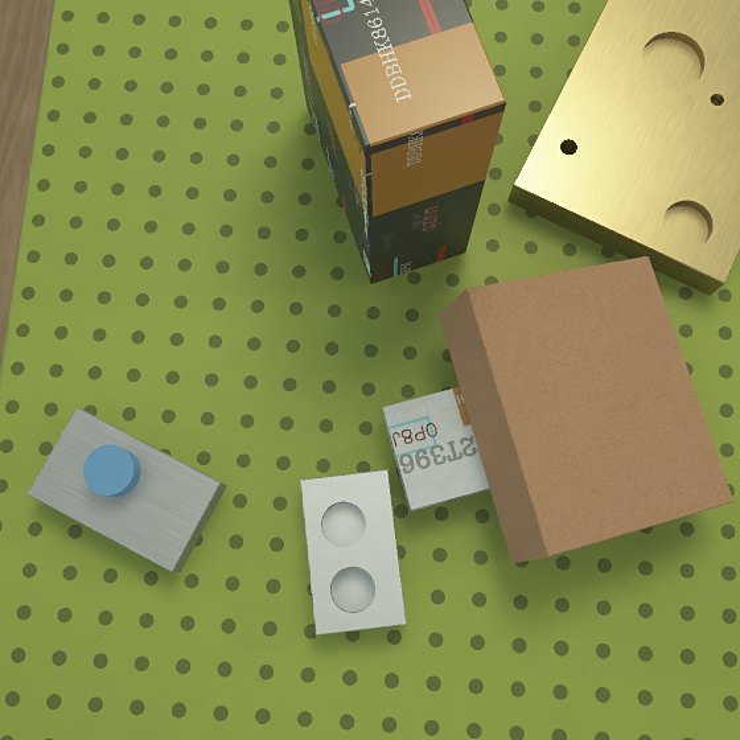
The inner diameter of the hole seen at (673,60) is 3 centimetres.
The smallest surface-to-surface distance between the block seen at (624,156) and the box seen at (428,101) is 3 centimetres.
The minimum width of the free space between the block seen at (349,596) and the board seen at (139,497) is 4 centimetres.
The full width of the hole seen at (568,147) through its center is 1 centimetre.
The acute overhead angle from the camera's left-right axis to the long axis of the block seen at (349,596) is 83 degrees.
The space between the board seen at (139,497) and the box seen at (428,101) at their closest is 13 centimetres.
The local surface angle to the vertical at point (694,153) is 90 degrees.
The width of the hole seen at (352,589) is 2 centimetres.
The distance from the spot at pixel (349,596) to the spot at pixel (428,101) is 24 centimetres.
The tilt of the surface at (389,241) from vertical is 0 degrees.
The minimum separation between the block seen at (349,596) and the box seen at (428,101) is 10 centimetres.
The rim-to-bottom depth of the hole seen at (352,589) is 1 centimetre.
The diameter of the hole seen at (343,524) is 2 centimetres.
